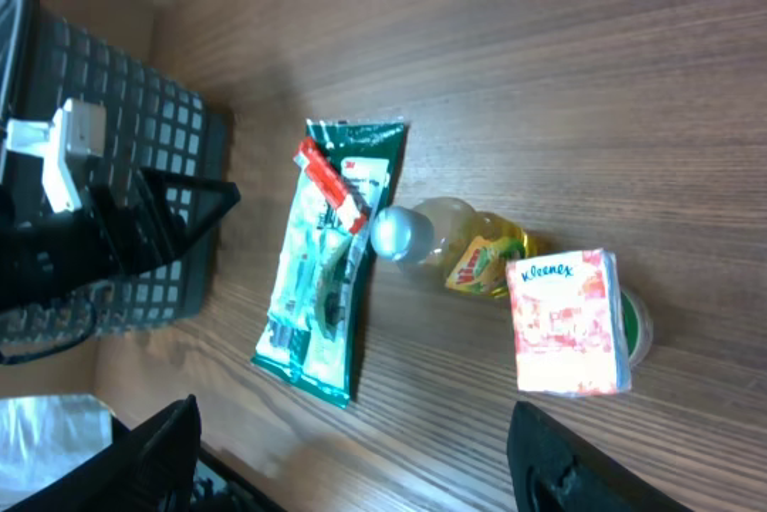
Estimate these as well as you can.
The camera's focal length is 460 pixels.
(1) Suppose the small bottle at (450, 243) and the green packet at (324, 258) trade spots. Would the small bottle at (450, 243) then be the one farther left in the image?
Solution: Yes
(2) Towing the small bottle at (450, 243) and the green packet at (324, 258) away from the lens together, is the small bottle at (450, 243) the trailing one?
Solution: Yes
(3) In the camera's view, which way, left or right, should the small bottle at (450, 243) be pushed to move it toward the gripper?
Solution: Left
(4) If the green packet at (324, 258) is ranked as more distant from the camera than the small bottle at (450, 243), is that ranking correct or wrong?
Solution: Correct
